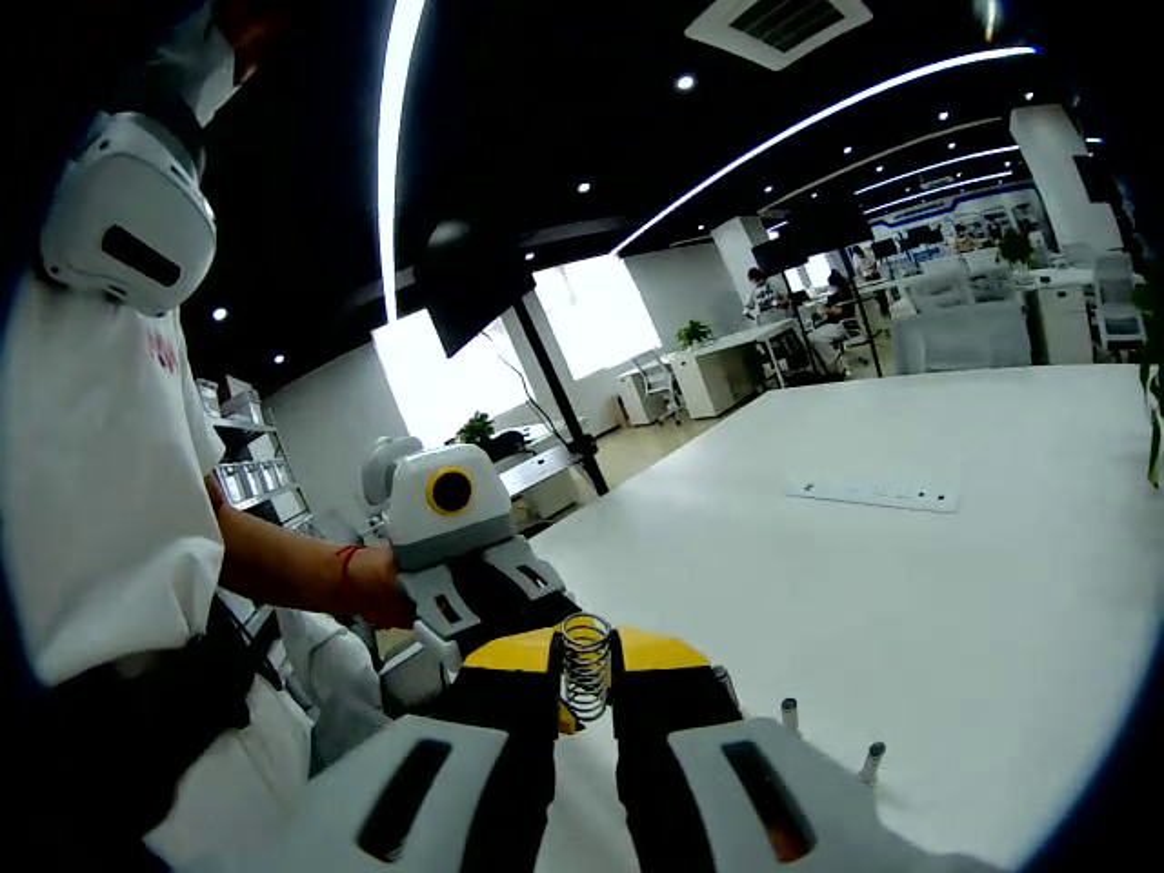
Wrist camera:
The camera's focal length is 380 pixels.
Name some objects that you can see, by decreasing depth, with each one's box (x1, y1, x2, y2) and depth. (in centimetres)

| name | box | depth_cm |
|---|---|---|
| white office chair | [633, 353, 684, 426] | 481.8 |
| green potted plant | [677, 320, 713, 351] | 442.5 |
| white desk | [669, 318, 795, 418] | 395.5 |
| green potted plant | [457, 411, 495, 447] | 314.6 |
| black monitor | [753, 233, 811, 276] | 288.5 |
| black monitor | [782, 195, 871, 255] | 205.3 |
| black monitor | [398, 220, 535, 356] | 93.4 |
| white power strip | [786, 478, 960, 513] | 40.0 |
| small metal cylinder | [780, 698, 802, 737] | 18.9 |

